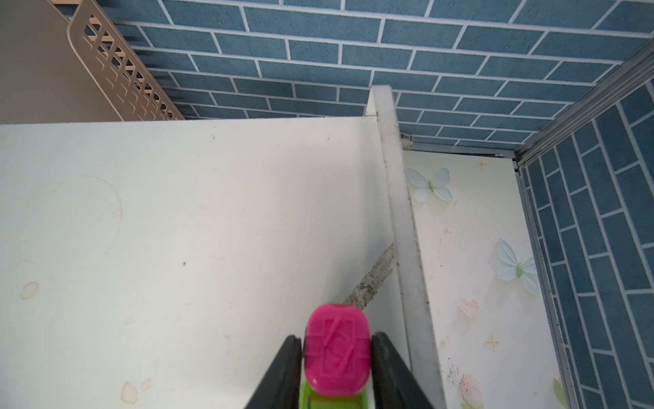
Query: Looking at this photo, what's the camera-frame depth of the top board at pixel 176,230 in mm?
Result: ~137 mm
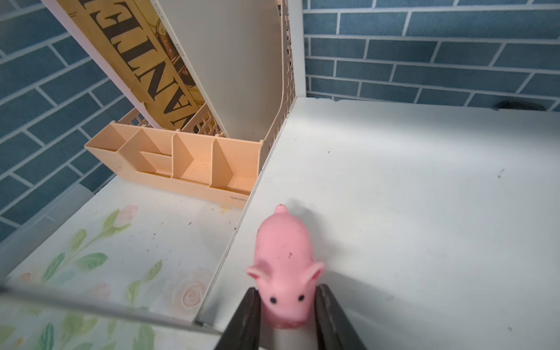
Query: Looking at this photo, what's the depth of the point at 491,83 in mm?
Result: ~376 mm
